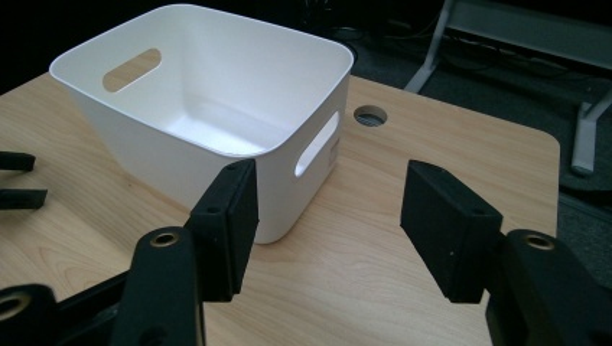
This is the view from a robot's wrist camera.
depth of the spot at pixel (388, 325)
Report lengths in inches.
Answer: 11.0 inches
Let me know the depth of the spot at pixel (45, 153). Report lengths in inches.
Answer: 16.7 inches
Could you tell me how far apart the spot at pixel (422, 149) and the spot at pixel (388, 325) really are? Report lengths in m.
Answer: 0.234 metres
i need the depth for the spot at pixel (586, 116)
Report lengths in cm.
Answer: 134.9 centimetres
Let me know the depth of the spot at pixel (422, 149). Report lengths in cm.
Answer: 42.1 centimetres
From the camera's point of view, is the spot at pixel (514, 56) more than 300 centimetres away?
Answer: no
